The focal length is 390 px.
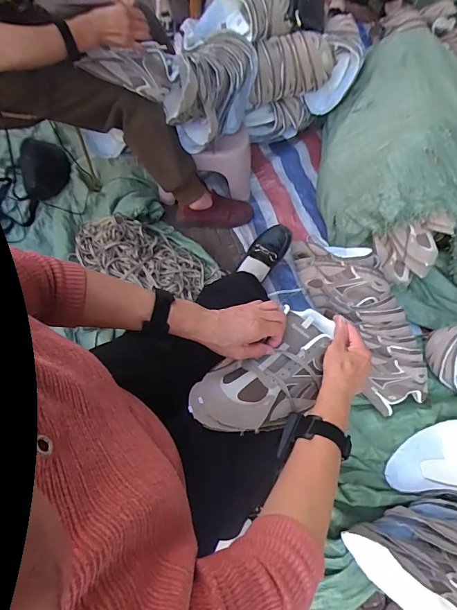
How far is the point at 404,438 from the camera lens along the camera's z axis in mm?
929

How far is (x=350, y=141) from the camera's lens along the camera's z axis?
44.76 inches

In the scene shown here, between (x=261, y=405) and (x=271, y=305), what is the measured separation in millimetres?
144

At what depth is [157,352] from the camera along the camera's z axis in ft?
1.827

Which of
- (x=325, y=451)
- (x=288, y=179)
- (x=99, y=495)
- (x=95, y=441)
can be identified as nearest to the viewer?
(x=99, y=495)

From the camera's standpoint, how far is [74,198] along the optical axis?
3.698ft

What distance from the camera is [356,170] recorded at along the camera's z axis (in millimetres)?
1064

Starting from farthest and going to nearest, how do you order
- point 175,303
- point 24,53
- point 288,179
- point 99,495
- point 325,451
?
point 288,179
point 24,53
point 175,303
point 325,451
point 99,495

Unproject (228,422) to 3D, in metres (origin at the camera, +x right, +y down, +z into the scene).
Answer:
(0.000, 0.158, 0.522)

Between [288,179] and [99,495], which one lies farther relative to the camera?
[288,179]

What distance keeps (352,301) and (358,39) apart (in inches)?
33.83

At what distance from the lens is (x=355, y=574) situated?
0.773 m

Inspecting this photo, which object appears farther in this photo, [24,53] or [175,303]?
[24,53]

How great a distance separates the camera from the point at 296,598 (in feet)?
1.076

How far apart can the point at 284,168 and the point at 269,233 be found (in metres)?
0.395

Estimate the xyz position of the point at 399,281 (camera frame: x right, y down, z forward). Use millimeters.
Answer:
(467, -65, 1063)

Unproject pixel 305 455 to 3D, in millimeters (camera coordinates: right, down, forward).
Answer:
(93, 181, 467)

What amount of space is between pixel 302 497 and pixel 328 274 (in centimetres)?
67.5

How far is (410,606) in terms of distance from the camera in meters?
0.755

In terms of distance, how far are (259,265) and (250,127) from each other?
0.571m

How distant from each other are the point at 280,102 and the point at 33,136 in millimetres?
780

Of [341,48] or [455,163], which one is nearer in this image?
[455,163]

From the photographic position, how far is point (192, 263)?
3.573ft
